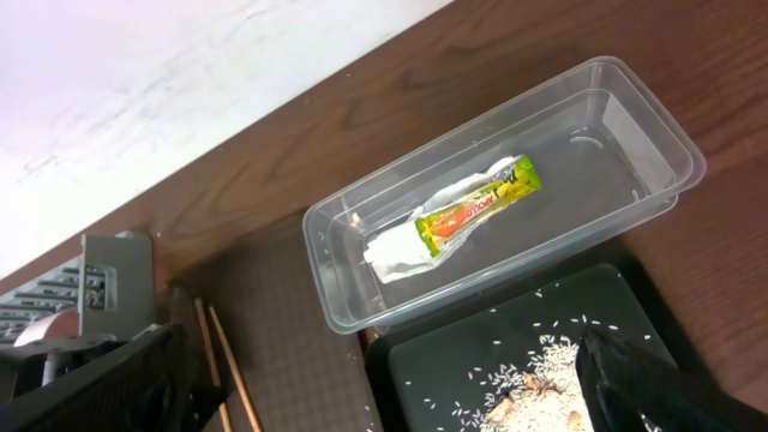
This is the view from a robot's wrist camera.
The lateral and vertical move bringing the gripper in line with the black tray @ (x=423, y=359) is 0.043 metres to the right and 0.238 metres down.
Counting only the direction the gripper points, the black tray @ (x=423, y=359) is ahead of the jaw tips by 0.238 metres.
